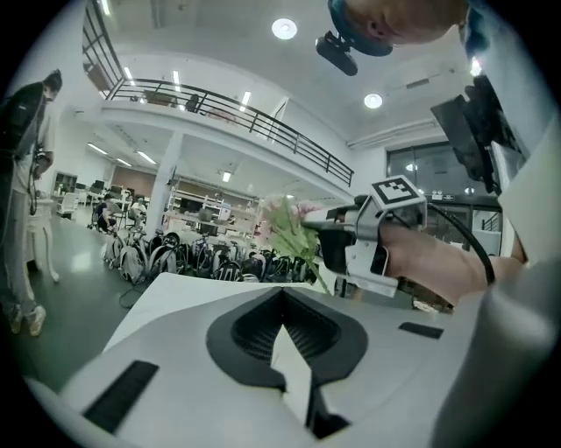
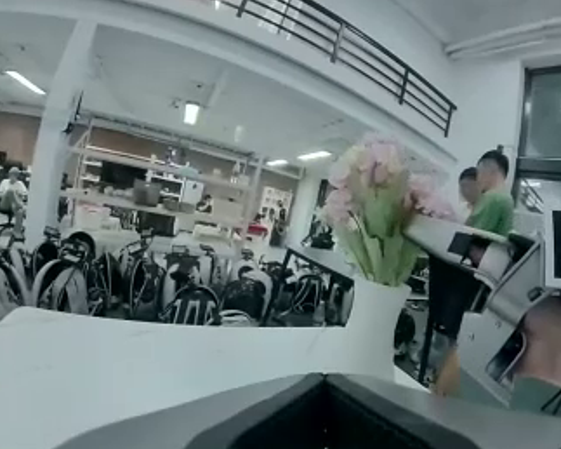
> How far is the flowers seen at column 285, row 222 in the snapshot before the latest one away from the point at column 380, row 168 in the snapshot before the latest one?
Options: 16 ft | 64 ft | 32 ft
16 ft
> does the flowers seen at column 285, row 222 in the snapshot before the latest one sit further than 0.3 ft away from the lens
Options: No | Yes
Yes
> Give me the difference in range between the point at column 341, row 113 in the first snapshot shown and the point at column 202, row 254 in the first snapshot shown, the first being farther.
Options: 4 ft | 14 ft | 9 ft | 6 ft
6 ft
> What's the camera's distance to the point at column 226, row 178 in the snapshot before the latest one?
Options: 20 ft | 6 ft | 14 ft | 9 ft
14 ft
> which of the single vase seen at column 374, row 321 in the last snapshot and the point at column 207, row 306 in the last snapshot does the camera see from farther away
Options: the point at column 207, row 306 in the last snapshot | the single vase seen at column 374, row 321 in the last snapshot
the point at column 207, row 306 in the last snapshot
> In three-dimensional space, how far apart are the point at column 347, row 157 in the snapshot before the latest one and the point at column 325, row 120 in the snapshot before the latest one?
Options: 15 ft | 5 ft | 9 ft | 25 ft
5 ft
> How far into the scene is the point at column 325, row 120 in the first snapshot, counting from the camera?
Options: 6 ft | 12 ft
12 ft
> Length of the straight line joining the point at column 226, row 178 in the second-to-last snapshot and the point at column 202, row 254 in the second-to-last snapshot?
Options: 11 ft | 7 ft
11 ft
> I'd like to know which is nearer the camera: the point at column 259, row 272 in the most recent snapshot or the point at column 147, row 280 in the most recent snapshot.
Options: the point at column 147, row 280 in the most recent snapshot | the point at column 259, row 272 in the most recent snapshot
the point at column 147, row 280 in the most recent snapshot
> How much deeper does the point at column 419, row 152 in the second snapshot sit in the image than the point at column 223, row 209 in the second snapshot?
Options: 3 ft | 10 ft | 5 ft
3 ft
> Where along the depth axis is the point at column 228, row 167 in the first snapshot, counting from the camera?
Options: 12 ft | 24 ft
12 ft
